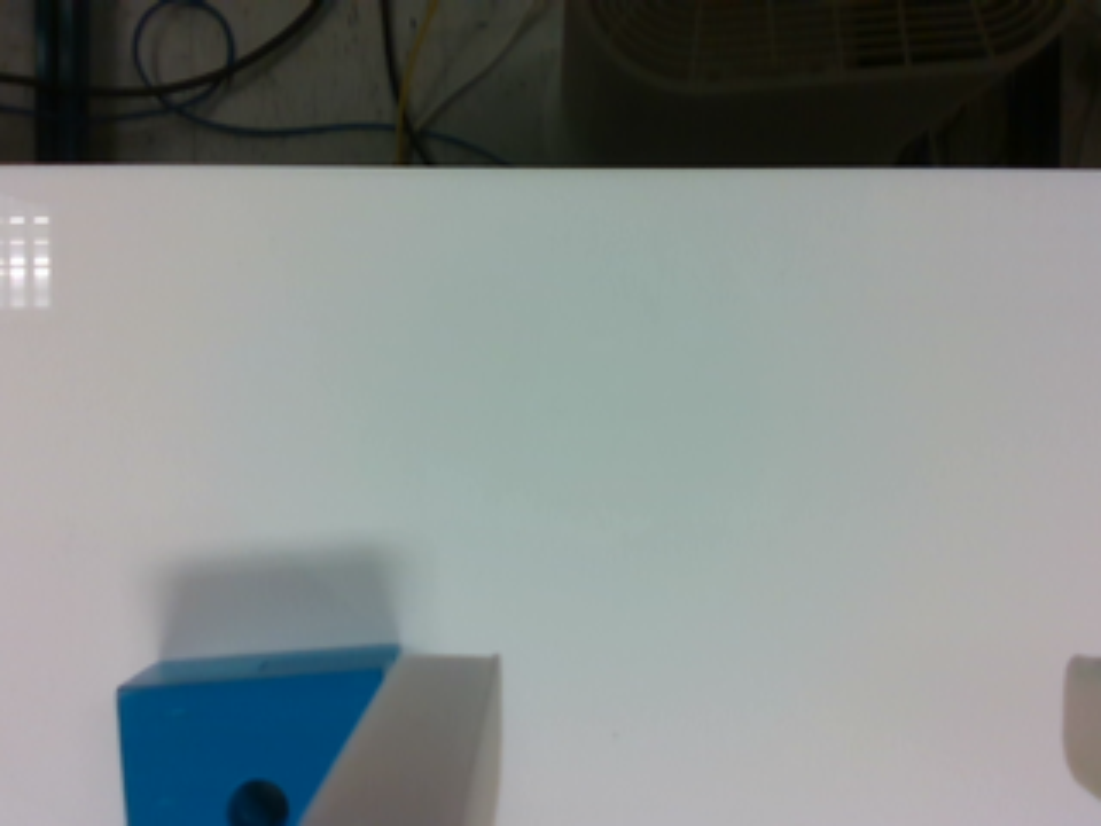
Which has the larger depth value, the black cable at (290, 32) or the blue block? The black cable
